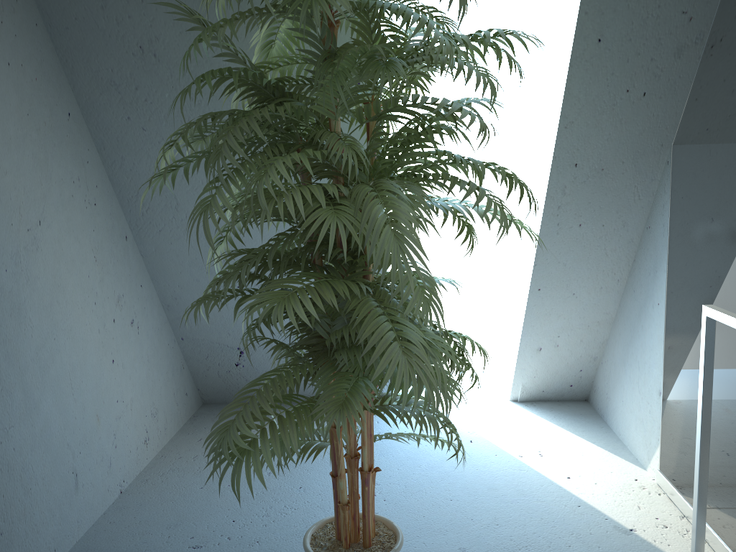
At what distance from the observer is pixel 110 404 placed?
258 cm

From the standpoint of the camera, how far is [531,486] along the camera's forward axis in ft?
8.59

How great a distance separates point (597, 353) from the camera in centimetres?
332

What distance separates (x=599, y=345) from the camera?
10.7ft

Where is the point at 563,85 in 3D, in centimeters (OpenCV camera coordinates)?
(70, -68, 228)

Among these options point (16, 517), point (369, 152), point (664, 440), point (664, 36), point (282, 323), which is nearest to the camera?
point (282, 323)

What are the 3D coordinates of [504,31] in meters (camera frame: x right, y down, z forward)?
(0.33, -0.59, 1.54)

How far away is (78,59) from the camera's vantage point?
2243mm

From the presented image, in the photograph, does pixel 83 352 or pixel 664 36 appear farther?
pixel 83 352

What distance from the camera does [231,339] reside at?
10.9 ft

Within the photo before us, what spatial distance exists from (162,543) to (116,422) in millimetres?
583

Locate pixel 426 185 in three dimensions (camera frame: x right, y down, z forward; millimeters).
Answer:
(155, -240, 1686)

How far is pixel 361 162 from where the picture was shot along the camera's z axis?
5.69ft

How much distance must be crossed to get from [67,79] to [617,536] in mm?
2545

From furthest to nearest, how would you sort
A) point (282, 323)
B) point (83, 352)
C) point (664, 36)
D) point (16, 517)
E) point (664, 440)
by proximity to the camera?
point (664, 440), point (83, 352), point (664, 36), point (16, 517), point (282, 323)

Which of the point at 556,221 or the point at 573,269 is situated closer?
the point at 556,221

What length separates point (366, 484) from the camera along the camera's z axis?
1741mm

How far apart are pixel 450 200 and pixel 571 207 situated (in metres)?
1.12

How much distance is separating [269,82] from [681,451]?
198 centimetres

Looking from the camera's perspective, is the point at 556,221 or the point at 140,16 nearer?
the point at 140,16

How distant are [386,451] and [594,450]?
966mm

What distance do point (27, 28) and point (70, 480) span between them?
5.05 ft

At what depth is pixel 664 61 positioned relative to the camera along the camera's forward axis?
2.19 meters
